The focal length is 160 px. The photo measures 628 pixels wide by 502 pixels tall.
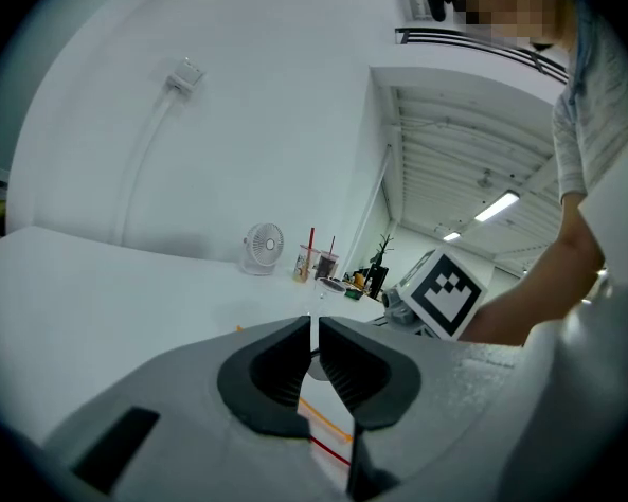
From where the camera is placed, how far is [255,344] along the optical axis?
2.81 inches

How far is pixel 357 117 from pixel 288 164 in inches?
32.14

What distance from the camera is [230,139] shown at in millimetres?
431

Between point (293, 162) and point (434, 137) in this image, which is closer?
point (293, 162)

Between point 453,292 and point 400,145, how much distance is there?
261.1 cm

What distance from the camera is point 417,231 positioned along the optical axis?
4134 millimetres

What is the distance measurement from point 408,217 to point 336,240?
408.5 centimetres

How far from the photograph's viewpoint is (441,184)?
7.719 feet

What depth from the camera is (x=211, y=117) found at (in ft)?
1.138

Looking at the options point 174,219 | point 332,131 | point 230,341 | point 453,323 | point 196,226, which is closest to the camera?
point 230,341

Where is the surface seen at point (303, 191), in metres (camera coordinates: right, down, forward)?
(-0.060, -0.333, 0.848)

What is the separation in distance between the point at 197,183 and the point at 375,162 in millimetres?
1839

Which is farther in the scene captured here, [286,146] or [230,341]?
[286,146]

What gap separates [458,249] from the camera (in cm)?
386.3

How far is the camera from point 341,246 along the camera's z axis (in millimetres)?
1691

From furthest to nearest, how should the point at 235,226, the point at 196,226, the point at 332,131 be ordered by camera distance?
the point at 332,131 → the point at 235,226 → the point at 196,226

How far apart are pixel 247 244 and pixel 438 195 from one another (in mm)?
3810

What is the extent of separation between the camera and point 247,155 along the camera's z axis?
0.507 m

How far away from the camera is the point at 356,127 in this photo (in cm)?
101.3

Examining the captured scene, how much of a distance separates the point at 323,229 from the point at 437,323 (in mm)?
1126

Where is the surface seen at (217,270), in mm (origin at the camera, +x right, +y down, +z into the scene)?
(-292, 63, 444)

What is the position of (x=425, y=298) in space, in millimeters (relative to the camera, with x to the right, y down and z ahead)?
(92, 40, 114)

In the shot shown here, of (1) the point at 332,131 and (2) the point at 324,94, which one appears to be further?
(1) the point at 332,131
